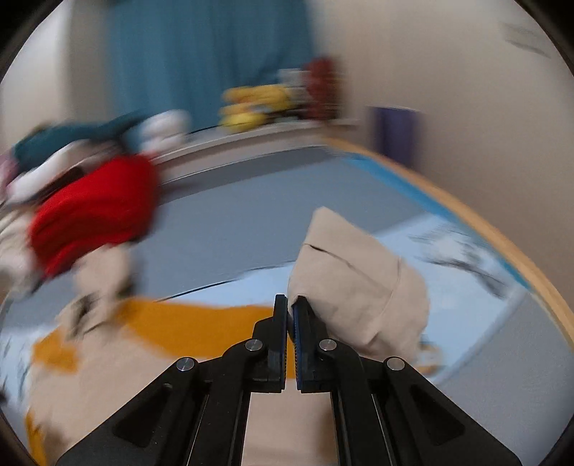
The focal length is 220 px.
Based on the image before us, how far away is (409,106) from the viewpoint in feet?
2.49

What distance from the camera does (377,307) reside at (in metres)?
0.12

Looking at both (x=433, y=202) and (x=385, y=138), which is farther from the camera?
(x=385, y=138)

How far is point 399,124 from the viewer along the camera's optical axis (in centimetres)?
78.0

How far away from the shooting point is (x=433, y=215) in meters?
0.48

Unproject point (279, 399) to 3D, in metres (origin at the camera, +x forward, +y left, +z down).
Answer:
(0.224, 0.009, 0.194)

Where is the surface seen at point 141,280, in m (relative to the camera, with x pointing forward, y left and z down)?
(0.438, 0.345, 0.088)

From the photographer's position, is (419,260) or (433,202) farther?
(433,202)

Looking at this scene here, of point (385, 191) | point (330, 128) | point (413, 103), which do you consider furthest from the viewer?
point (330, 128)

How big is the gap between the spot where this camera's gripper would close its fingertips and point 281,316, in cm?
3.1

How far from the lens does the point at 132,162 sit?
62.7 centimetres

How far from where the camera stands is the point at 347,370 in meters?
0.06

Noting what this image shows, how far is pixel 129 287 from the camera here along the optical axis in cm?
42.1

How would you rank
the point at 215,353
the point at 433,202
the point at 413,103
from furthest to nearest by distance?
the point at 413,103, the point at 433,202, the point at 215,353

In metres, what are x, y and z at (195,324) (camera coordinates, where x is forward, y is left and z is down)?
(0.327, 0.152, 0.134)

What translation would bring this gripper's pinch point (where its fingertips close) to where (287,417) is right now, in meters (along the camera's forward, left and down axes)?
(0.075, 0.001, 0.173)

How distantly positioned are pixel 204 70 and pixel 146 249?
140.6 cm

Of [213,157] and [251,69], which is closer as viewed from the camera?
[213,157]

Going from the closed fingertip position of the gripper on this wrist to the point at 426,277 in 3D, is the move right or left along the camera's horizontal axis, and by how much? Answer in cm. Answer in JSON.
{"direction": "right", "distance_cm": 25.9}

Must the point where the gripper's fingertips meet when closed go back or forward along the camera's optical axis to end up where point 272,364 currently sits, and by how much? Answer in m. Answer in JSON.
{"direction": "back", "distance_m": 0.059}

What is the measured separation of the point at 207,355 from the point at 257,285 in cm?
15.8

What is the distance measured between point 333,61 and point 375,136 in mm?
429

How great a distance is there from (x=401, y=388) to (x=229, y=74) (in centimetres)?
177.7

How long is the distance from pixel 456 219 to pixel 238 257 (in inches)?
21.11

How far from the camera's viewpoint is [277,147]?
1.01 meters

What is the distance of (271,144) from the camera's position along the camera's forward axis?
1.00m

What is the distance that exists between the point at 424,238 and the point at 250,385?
490mm
